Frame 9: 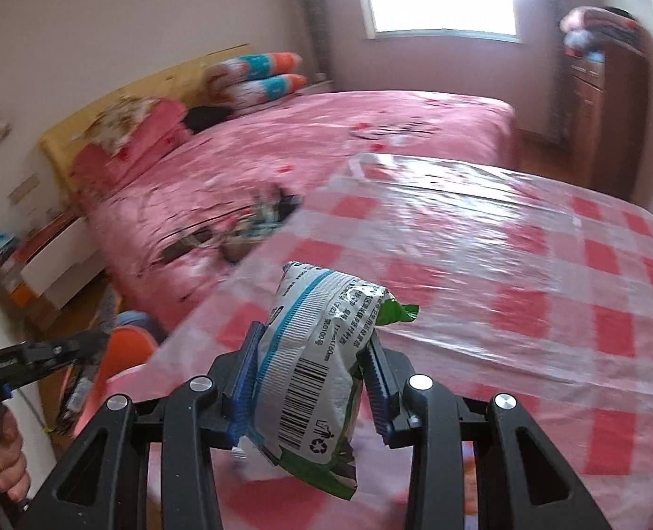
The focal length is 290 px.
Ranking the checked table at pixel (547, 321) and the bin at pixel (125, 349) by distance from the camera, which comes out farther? the bin
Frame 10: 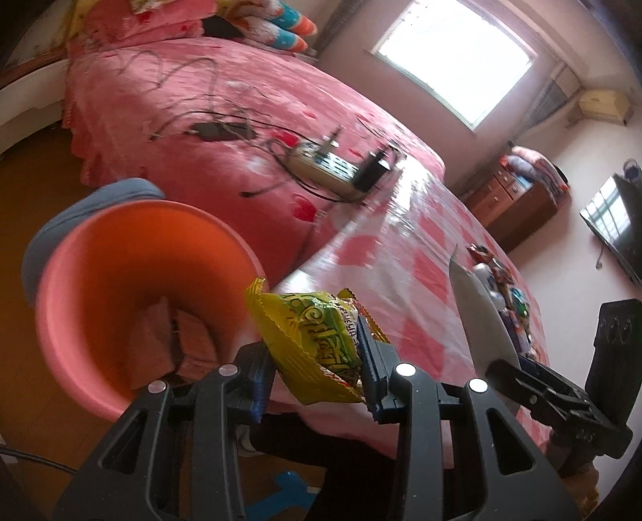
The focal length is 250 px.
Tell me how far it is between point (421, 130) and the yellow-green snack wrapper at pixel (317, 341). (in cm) 282.7 cm
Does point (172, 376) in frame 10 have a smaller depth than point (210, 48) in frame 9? yes
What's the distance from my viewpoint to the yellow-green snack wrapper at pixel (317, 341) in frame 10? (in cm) 9.1 cm
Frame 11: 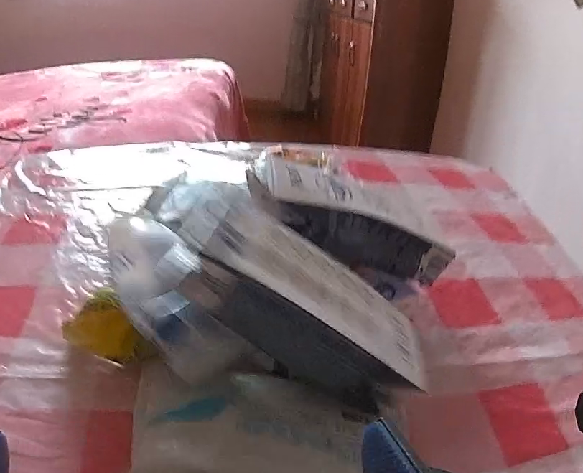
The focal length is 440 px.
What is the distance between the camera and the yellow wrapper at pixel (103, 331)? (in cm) 21.6 cm
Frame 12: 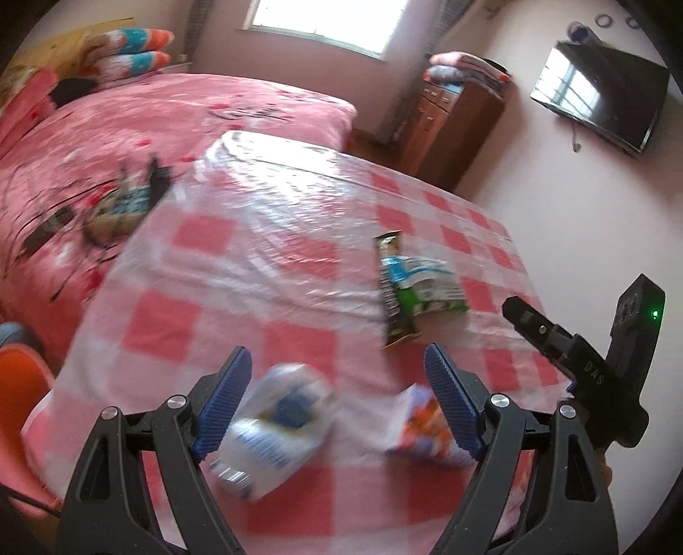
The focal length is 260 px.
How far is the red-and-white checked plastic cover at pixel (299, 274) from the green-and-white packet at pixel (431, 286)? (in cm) 12.8 cm
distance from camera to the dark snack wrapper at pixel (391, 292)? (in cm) 24.5 cm
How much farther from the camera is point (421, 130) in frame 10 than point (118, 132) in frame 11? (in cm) 143.1 cm
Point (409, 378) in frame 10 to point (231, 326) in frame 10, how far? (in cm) 25.6 cm
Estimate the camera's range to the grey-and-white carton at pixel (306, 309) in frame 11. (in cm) 18.7 cm
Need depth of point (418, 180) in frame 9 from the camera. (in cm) 41.3 cm
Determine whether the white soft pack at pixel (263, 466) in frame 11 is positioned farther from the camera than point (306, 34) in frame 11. no
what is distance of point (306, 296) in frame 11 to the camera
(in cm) 19.4 cm
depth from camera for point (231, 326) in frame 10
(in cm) 28.5 cm
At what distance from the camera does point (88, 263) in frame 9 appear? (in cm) 129.7 cm
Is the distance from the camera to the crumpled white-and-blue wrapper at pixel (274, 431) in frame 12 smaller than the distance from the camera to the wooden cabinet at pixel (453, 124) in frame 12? yes
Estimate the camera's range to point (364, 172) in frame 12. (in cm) 43.9 cm
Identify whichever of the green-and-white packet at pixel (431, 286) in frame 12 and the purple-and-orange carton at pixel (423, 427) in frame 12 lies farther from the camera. the green-and-white packet
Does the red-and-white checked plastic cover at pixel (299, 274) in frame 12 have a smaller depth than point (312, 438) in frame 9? no
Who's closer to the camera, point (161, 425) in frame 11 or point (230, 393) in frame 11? point (161, 425) in frame 11
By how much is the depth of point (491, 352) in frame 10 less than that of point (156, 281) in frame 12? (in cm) 7.0 cm
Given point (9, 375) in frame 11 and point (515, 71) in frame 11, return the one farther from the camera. point (515, 71) in frame 11
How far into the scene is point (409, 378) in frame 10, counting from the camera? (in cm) 7.2 cm
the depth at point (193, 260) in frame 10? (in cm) 27.0 cm
